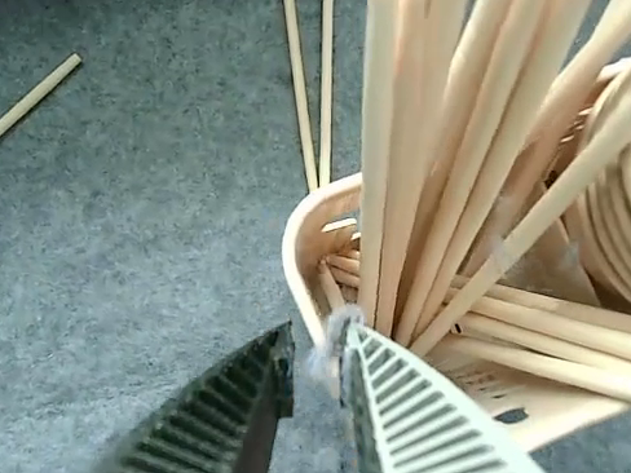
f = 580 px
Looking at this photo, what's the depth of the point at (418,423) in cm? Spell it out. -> ten centimetres
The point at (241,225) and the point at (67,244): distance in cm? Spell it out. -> eight centimetres
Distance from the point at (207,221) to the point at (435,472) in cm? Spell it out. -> nineteen centimetres
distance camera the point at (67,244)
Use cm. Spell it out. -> twenty-six centimetres
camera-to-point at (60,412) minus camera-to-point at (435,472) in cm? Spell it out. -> seventeen centimetres
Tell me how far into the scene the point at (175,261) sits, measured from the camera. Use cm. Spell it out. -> twenty-six centimetres
